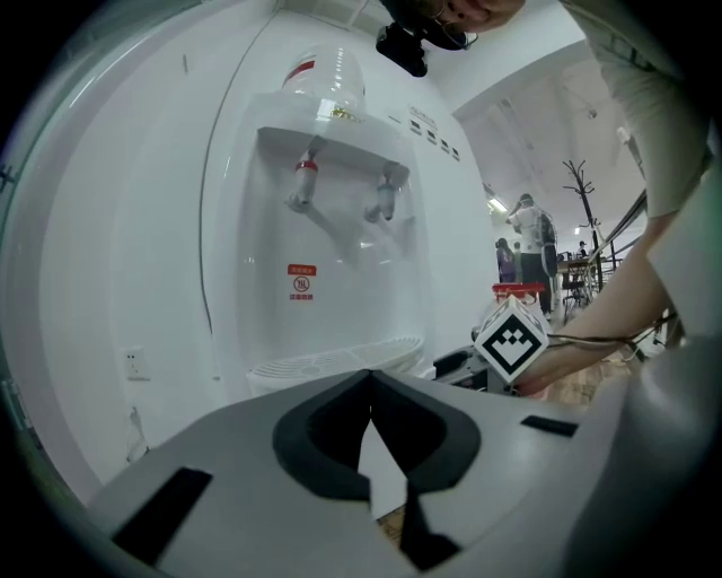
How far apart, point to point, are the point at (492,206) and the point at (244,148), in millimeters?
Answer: 6160 millimeters.
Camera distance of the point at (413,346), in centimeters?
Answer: 23.3 centimeters.
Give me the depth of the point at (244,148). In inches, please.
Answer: 5.6 inches.
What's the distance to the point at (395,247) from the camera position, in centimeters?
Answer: 27.4 centimeters.
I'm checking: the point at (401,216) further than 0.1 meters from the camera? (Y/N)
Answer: Y.
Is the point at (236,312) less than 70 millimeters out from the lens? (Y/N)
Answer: N.
